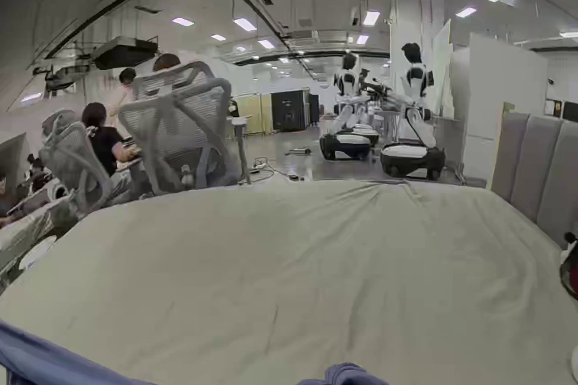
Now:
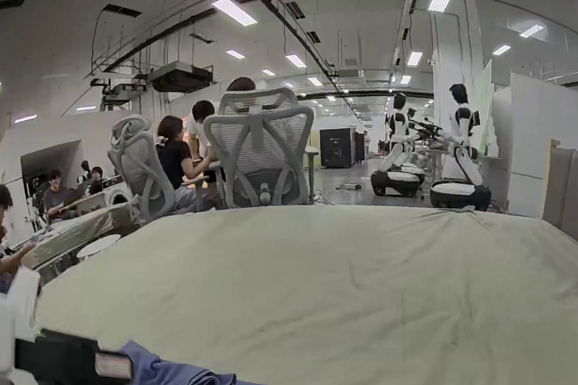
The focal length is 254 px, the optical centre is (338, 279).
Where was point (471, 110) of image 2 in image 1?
[424, 70]
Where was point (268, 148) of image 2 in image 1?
[185, 128]
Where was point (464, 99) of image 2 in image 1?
[417, 59]
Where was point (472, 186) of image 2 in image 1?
[424, 149]
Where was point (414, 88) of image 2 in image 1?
[371, 48]
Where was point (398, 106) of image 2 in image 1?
[348, 67]
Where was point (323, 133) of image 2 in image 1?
[274, 96]
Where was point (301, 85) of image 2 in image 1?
[253, 48]
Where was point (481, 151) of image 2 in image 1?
[436, 112]
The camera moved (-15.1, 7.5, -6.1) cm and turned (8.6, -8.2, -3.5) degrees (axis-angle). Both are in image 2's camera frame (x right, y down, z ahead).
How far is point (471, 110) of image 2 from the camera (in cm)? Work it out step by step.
Match in image 1: (424, 70)
Lens distortion: too large to triangulate
Depth: about 207.9 cm
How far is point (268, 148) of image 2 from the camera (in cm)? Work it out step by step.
Match in image 1: (185, 128)
Lens distortion: too large to triangulate
Depth: about 105.3 cm
